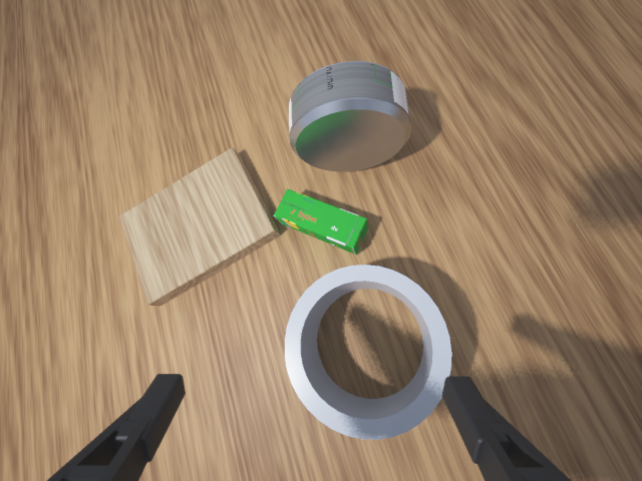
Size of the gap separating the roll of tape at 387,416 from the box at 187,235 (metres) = 0.061
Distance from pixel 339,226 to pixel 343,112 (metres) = 0.078
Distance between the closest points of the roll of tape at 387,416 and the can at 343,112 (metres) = 0.087
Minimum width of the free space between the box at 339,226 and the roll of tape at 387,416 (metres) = 0.016
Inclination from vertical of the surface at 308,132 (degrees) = 1
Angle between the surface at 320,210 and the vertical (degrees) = 90
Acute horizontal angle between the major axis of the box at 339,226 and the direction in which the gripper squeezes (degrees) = 25
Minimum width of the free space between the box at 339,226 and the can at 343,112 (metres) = 0.024
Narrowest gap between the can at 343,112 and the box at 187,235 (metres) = 0.048
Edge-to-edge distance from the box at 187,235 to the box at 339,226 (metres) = 0.006
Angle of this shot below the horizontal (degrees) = 71
